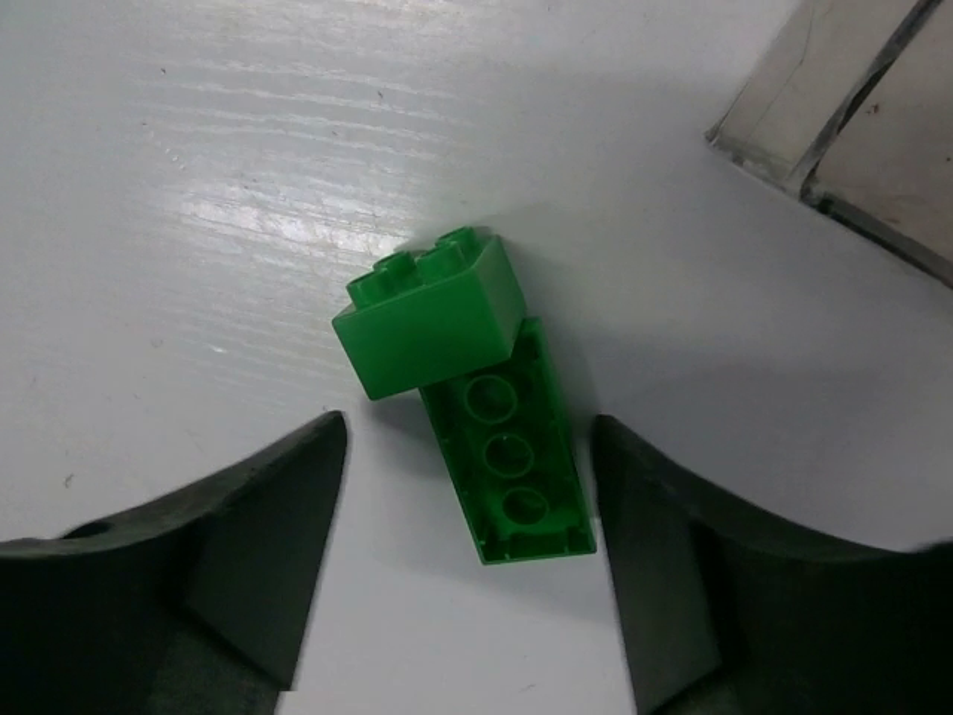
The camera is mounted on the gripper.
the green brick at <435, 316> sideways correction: left: 0.5 centimeters
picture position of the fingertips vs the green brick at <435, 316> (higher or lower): lower
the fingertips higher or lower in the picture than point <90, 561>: higher
